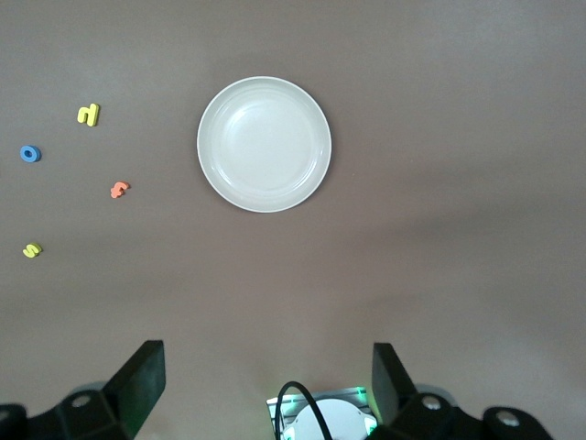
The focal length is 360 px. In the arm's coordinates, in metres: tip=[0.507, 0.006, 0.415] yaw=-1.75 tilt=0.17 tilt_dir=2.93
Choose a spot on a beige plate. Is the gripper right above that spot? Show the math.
Beige plate: pixel (264, 143)
Where the gripper would land: (286, 186)
Error right in the image ≈ -0.033 m
Error up in the image ≈ 0.067 m
Image right, in the arm's axes = (cos(yaw), sin(yaw)) = (cos(-1.75), sin(-1.75)) = (-0.178, -0.984)
Image up, in the arm's axes = (-sin(yaw), cos(yaw)) = (0.984, -0.178)
Move = error right × image right + error up × image up = -0.033 × (-0.178, -0.984) + 0.067 × (0.984, -0.178) = (0.072, 0.021) m
Target = tip + move = (0.507, 0.006) + (0.072, 0.021) = (0.579, 0.027) m
Length of the move = √(0.072² + 0.021²) = 0.075 m
Lined up (within 0.02 m)? 0.075 ≥ 0.02, so no
